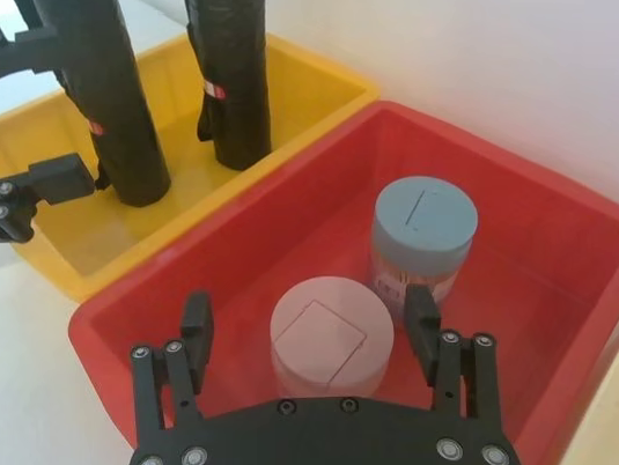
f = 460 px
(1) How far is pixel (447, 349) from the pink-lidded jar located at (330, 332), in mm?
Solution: ~48 millimetres
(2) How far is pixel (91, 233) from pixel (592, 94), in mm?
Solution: ~332 millimetres
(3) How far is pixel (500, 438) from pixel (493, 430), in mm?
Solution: ~2 millimetres
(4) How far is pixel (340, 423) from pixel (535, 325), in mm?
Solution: ~201 millimetres
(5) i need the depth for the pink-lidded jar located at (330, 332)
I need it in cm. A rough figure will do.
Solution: ~18 centimetres
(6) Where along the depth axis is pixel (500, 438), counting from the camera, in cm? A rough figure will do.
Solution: ~11 centimetres
